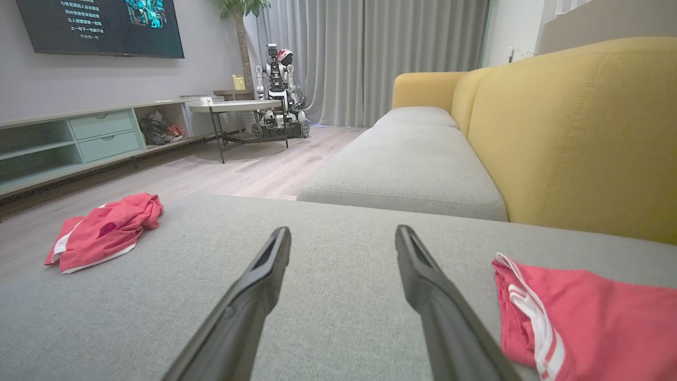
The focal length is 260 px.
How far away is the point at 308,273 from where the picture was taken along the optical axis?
32.5 centimetres

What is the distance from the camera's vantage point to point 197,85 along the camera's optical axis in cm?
269.3

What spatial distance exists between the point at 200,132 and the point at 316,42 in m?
1.998

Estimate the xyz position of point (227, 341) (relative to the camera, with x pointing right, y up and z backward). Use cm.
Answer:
(-2.8, -3.8, -6.5)

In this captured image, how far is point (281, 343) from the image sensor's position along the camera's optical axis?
0.243m

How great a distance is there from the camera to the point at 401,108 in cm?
242.6

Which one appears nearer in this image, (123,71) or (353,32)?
(123,71)

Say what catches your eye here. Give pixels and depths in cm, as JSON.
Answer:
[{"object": "wall screen", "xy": [100, 26], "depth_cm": 180.0}, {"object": "red cloth", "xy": [587, 318], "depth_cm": 20.0}, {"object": "low cabinet", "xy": [79, 140], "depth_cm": 157.7}]

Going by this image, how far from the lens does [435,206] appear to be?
632 millimetres

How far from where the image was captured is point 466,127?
148.5 centimetres

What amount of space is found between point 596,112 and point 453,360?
0.591m

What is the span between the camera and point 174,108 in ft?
7.352

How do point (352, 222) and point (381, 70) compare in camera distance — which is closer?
point (352, 222)

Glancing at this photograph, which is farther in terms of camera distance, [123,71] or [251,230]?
[123,71]

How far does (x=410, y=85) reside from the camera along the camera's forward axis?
8.261 feet

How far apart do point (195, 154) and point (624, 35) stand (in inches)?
107.59

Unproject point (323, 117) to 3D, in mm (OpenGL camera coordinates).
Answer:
(-196, 1018, -3726)

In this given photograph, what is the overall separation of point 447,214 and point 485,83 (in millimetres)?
857
